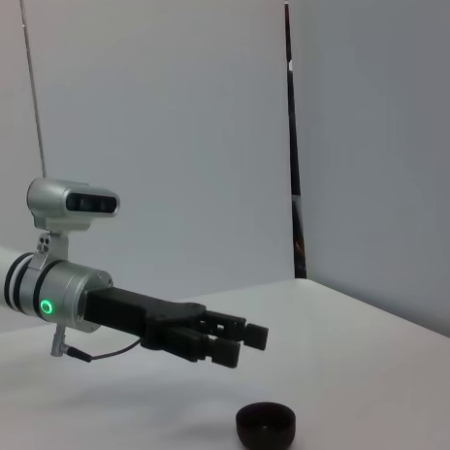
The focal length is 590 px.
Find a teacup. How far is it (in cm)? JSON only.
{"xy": [266, 424], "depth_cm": 50.9}
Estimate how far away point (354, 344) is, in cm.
71.7
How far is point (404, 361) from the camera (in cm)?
66.3
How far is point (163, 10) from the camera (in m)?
0.854
